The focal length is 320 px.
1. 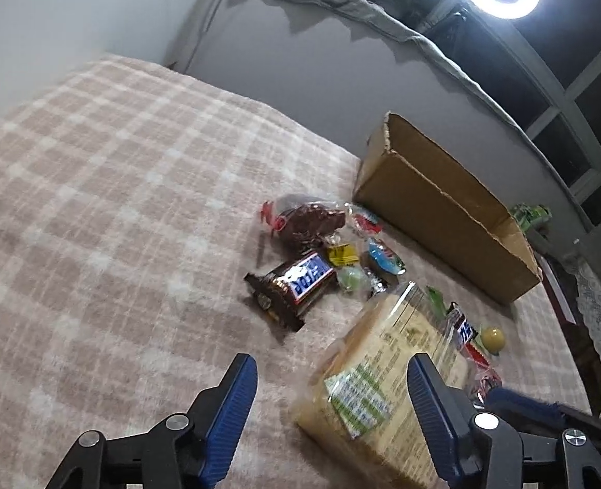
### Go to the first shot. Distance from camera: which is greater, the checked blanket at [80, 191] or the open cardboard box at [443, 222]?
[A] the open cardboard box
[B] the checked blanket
[A] the open cardboard box

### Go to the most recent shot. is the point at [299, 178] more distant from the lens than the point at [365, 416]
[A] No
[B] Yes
[B] Yes

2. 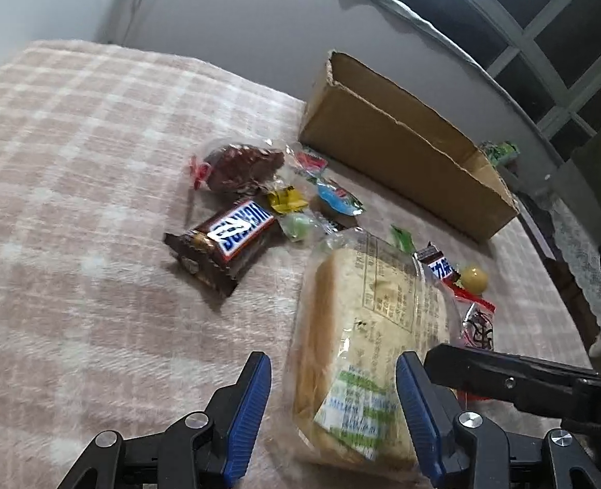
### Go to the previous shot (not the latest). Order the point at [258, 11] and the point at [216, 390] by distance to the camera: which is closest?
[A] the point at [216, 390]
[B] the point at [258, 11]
[A] the point at [216, 390]

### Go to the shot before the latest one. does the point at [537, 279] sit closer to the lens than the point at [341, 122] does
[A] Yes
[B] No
[A] Yes

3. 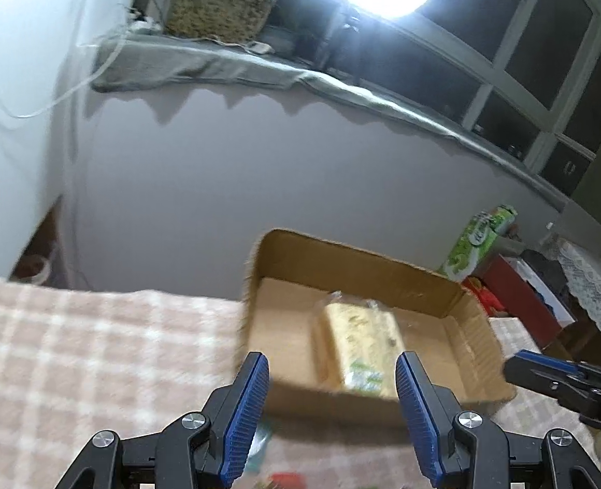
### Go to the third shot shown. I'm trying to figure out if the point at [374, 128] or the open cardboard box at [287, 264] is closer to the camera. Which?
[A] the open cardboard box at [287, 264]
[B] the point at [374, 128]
[A] the open cardboard box at [287, 264]

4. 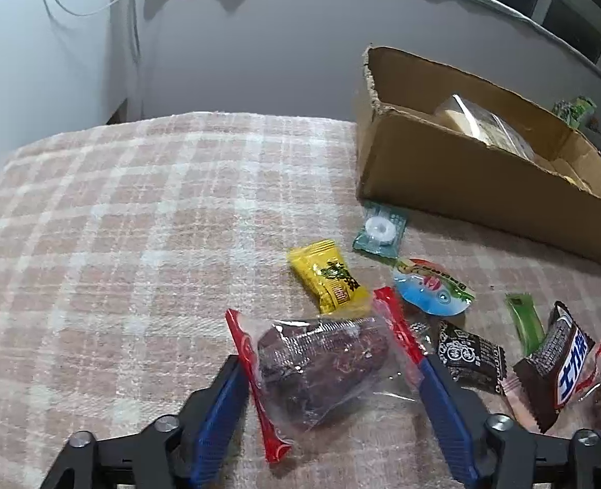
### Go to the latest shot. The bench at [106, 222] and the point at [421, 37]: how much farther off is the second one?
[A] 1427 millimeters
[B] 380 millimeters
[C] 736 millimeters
[B] 380 millimeters

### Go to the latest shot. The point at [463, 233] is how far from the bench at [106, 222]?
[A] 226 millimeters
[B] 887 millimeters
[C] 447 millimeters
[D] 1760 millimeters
[A] 226 millimeters

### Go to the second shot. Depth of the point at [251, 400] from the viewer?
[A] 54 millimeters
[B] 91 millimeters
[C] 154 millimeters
[B] 91 millimeters

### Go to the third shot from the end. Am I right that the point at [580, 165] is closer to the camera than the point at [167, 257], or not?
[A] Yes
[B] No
[B] No

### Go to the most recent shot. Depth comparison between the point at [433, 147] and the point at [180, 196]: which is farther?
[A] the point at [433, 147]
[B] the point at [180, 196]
[B] the point at [180, 196]

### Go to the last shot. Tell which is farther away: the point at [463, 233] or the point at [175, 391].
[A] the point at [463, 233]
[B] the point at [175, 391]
[A] the point at [463, 233]

